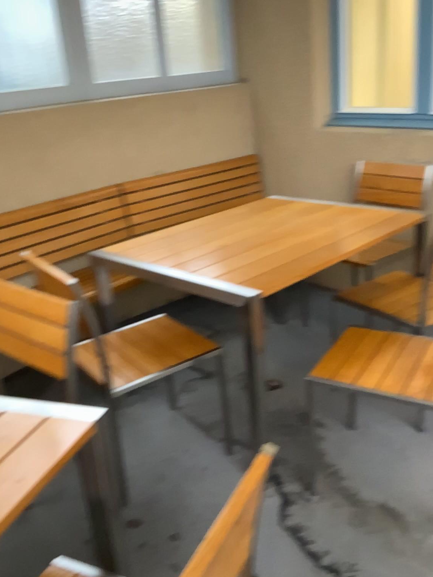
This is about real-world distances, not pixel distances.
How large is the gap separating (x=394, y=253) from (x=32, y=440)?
2037 mm

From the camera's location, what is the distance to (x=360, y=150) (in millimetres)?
3406

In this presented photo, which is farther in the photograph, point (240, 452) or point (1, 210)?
point (1, 210)

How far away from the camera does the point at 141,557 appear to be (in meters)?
1.89

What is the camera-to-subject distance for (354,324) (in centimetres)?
242

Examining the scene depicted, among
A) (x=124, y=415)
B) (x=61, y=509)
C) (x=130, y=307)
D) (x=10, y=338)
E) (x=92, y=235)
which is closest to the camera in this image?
(x=10, y=338)

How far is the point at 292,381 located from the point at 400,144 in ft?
4.58

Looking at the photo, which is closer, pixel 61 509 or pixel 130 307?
pixel 61 509

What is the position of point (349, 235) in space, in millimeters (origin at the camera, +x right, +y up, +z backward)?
(542, 214, -2480)

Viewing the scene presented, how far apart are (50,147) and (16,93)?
0.31m

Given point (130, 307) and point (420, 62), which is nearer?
point (420, 62)

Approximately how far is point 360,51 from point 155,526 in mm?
3297

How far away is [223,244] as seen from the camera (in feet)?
8.04

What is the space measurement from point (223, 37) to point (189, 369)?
7.27 ft

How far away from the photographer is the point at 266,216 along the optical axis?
283 centimetres

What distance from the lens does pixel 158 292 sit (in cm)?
378

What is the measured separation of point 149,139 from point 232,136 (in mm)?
660

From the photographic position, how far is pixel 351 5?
12.9ft

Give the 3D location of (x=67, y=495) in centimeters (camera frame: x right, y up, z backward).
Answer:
(-53, -74, -220)

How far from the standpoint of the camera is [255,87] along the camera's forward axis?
387cm

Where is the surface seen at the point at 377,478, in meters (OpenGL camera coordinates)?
(0.57, -0.67, -2.16)

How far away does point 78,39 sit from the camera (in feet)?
10.9

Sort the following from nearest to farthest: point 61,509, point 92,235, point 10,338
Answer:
1. point 10,338
2. point 61,509
3. point 92,235
